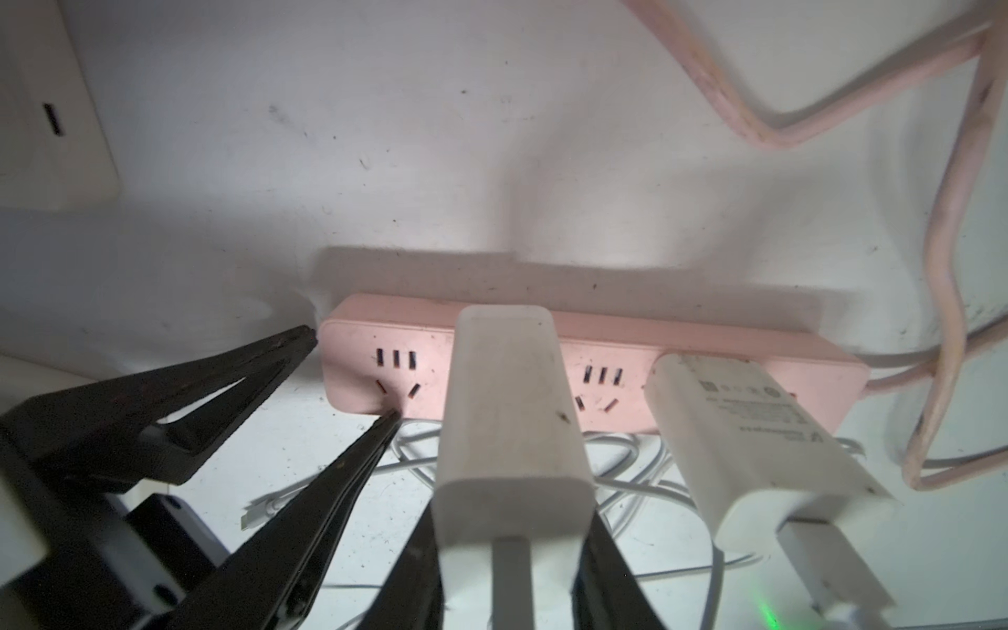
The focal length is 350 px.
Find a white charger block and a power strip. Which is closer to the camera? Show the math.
White charger block: pixel (516, 489), depth ~ 6.5 cm
Power strip: pixel (386, 337), depth ~ 13.4 cm
Depths: 6.5 < 13.4
Closer: white charger block
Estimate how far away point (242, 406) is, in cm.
15.0
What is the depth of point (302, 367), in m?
0.172
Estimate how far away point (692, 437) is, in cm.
11.5
